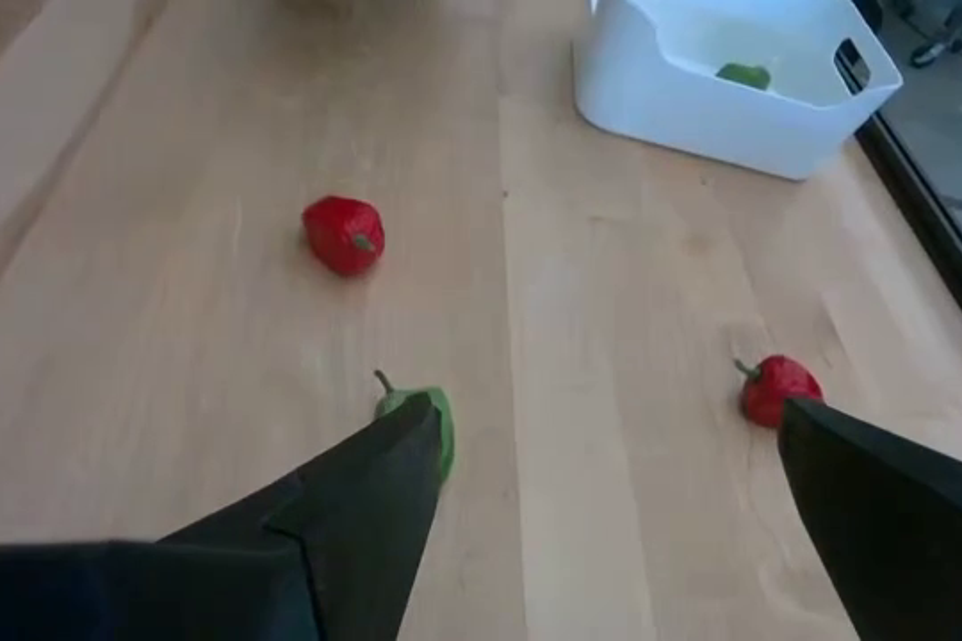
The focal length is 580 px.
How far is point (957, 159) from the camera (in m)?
2.398
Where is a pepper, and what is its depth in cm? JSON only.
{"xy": [779, 381], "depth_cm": 25.3}
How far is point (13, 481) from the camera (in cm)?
17.0
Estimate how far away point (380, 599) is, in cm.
7.8
